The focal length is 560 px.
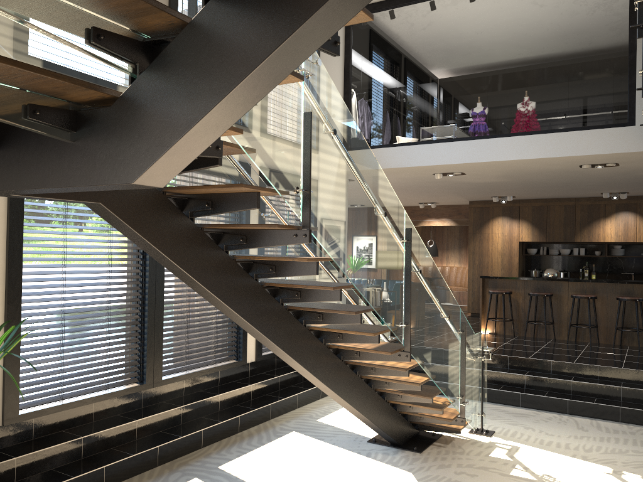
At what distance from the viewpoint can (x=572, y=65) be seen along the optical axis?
2818cm

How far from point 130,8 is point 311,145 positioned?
168cm

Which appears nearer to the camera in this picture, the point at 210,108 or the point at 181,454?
the point at 210,108

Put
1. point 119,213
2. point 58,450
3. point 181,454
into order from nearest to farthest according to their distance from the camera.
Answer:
point 119,213
point 58,450
point 181,454

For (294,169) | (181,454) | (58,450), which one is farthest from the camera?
(181,454)

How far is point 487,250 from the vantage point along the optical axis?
12.9 m

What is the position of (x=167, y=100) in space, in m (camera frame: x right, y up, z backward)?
(-0.43, 0.42, -1.56)

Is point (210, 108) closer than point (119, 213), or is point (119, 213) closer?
point (210, 108)

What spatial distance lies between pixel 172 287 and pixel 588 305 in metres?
6.54

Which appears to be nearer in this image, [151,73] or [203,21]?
[203,21]

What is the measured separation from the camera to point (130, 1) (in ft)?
4.70

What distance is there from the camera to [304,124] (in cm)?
300

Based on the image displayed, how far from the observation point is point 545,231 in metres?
12.3

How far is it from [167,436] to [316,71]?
3.71m

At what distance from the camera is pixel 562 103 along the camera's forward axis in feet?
94.8

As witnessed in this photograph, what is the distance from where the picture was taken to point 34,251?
4.57 meters

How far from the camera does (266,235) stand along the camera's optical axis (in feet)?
10.2

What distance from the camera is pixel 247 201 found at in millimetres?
2817

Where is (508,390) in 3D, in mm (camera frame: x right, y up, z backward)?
(2453, -1852, -7288)

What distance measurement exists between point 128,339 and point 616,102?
2726cm

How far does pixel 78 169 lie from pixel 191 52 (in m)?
0.56

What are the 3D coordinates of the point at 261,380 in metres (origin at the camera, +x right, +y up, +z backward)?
(-0.73, -1.60, -6.79)

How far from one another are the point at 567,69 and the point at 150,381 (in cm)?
2909
